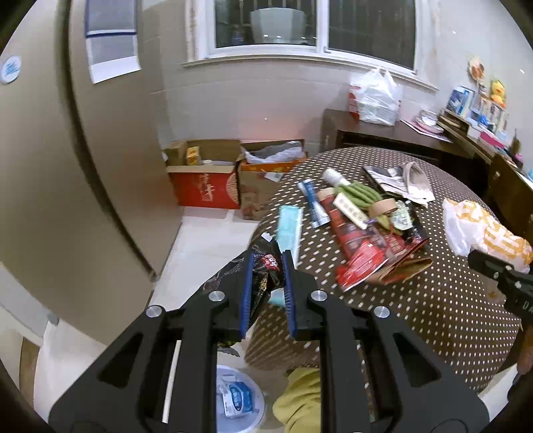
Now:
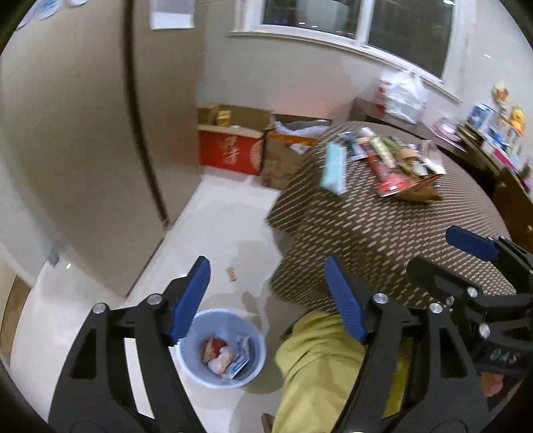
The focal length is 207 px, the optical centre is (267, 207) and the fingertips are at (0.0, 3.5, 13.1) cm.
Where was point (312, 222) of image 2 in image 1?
[264, 324]
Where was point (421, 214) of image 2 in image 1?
[402, 290]
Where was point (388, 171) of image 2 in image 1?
[359, 239]
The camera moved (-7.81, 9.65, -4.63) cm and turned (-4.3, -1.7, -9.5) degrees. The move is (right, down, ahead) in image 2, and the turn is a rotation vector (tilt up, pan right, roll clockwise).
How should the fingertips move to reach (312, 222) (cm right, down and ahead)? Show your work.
Same point in image 1: (264, 324)
Lens distortion: too large to triangulate
Depth: about 26.9 cm
Right of the camera = (x - centre x) * depth / focal length = (312 - 267) * 26.9 / 207 = 5.8 cm
Down from the camera = (y - centre y) * depth / focal length = (222 - 207) * 26.9 / 207 = 1.9 cm
Offset = (right, down, depth) - fingertips = (5.8, 1.9, 26.9) - (0.0, 3.5, 13.1) = (5.8, -1.6, 13.8) cm
Between the fingers? no
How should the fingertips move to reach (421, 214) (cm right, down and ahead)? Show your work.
Same point in image 1: (402, 290)
Lens distortion: too large to triangulate
Depth: about 24.0 cm
Right of the camera: about 22.4 cm
Down from the camera: about 1.1 cm
Offset = (right, down, depth) - fingertips = (22.4, 1.1, 24.0) - (0.0, 3.5, 13.1) = (22.4, -2.4, 10.9) cm
Between the fingers? no
